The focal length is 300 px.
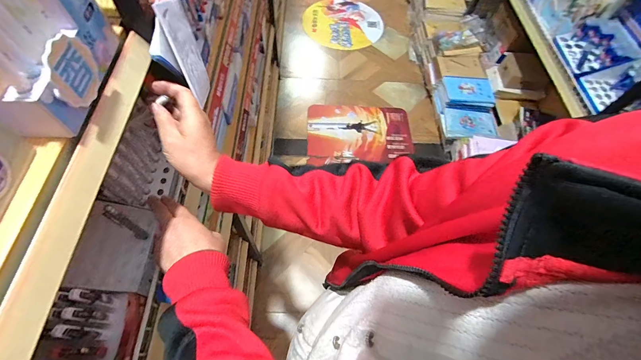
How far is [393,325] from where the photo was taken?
22.0 cm

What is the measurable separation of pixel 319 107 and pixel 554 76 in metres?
1.092

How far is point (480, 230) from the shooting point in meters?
0.220

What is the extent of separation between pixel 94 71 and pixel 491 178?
1.167ft

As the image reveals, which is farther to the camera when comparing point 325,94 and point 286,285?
point 325,94

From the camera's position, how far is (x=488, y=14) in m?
1.758

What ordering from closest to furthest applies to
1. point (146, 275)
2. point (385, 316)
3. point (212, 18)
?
point (385, 316), point (146, 275), point (212, 18)

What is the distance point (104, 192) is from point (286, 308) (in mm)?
1006

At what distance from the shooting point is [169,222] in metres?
0.402

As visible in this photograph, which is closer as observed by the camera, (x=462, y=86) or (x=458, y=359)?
(x=458, y=359)

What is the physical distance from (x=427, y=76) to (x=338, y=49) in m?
0.628

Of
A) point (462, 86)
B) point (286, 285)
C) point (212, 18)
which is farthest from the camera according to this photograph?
point (462, 86)

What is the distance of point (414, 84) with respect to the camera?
187.1 centimetres

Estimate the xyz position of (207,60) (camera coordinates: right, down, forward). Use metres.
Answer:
(-0.241, -0.254, 0.635)

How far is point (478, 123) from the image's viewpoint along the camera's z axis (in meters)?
1.514

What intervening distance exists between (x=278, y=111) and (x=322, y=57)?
1.901ft

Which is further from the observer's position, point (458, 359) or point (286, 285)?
point (286, 285)

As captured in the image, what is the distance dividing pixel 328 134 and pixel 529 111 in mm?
1017

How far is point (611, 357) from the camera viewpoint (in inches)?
5.42

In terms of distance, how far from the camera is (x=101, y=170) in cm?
27.9

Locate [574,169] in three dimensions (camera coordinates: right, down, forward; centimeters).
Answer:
(10.5, -0.5, 12.4)

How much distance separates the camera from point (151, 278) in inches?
16.32

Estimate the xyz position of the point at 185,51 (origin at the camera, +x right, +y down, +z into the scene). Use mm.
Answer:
(-173, -165, 383)
